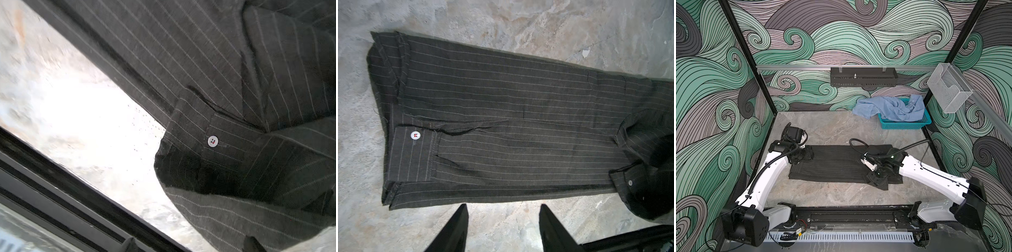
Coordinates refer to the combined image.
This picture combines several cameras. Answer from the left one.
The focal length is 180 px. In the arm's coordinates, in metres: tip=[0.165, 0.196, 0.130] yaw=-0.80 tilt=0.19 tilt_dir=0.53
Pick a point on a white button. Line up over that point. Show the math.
White button: pixel (213, 141)
Where the gripper would land: (183, 194)
Gap right in the picture ≈ 0.034 m
Gap up in the picture ≈ 0.022 m
Picture right, in the arm's axes = (cos(yaw), sin(yaw)) = (cos(-0.80), sin(-0.80)) = (0.697, -0.717)
Picture up, in the arm's axes = (-sin(yaw), cos(yaw)) = (0.717, 0.697)
Move = gap right × picture right + gap up × picture up = 0.034 × (0.697, -0.717) + 0.022 × (0.717, 0.697) = (0.039, -0.009) m
New position = tip + move = (0.165, 0.196) + (0.039, -0.009) = (0.204, 0.187) m
Distance to move = √(0.039² + (-0.009)²) = 0.040 m
Lined up before the move (within 0.02 m)? 0.040 ≥ 0.02, so no
